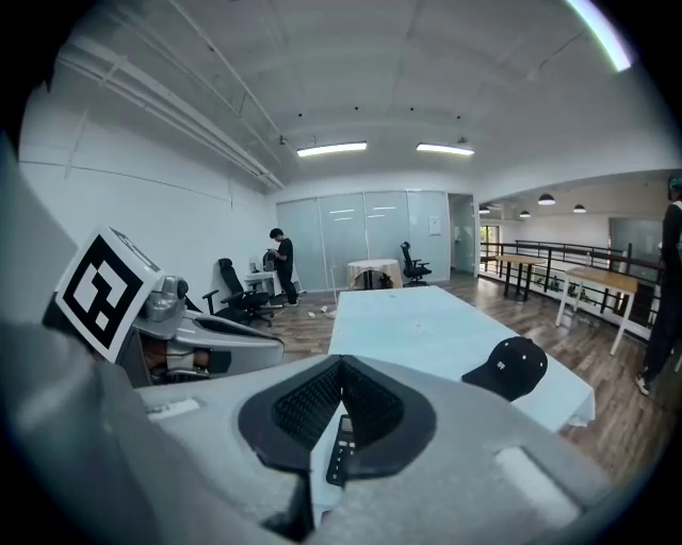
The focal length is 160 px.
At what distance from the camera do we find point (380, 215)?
362.4 centimetres

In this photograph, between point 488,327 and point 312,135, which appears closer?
point 488,327

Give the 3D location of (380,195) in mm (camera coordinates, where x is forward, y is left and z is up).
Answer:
(3538, -891, 1907)

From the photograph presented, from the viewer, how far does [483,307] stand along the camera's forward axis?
2137 millimetres

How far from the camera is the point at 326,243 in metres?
3.766

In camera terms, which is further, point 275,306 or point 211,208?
point 275,306

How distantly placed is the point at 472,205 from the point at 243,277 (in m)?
5.813

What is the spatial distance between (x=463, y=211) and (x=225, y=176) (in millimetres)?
5811

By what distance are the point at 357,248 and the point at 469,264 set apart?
3457 mm

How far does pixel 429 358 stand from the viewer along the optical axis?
47.9 centimetres

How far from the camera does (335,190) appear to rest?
3.530 m

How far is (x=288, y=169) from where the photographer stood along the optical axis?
343.9 centimetres

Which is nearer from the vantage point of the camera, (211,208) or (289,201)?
(211,208)

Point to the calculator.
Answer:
(338, 452)

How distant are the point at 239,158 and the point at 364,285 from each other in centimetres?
331.2

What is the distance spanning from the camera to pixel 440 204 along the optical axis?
3.533 m

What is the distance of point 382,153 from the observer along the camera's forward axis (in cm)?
333.3

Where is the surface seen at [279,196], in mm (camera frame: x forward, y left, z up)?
(3578, 1576, 1952)
